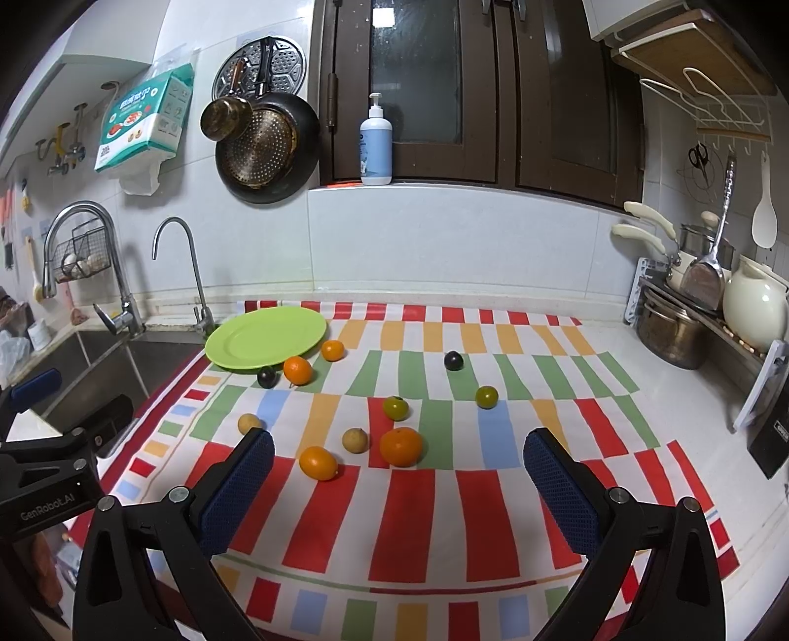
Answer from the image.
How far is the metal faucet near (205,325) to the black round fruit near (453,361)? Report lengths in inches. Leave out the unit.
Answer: 18.7
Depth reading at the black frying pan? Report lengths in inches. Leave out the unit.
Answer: 16.7
